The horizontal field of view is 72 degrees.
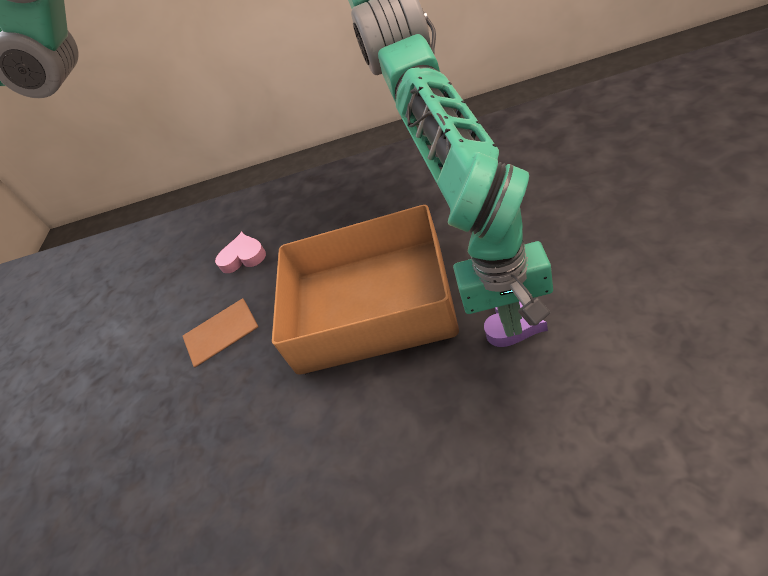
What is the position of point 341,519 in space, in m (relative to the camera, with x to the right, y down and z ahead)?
(-0.054, 0.295, 0.676)

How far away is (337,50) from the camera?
238.1 centimetres

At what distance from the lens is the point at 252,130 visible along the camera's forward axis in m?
2.629

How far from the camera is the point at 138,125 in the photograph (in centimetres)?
256.1

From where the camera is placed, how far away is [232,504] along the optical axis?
2.406 ft

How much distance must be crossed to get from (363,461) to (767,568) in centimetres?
45.2

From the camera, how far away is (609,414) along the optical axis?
2.181 feet

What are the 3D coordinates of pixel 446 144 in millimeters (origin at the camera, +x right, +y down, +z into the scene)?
(72, -165, 609)

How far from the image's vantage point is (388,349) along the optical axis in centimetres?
81.4

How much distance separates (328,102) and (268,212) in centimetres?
156.6

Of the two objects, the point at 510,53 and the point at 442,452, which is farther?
the point at 510,53

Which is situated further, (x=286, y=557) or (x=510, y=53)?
(x=510, y=53)

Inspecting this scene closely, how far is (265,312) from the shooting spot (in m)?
0.964

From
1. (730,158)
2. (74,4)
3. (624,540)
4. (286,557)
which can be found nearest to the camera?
(624,540)

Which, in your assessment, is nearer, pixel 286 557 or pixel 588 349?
pixel 286 557

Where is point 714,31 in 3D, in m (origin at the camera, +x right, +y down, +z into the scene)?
(1.476, -1.146, 2.372)

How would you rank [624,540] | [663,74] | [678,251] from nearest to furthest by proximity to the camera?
1. [624,540]
2. [678,251]
3. [663,74]

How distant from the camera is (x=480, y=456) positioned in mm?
677

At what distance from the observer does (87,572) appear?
730 mm

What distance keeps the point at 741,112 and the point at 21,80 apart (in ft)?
4.028

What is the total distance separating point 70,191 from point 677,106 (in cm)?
284.5

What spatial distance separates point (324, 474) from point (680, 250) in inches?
24.13

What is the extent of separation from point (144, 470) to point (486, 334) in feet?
1.836
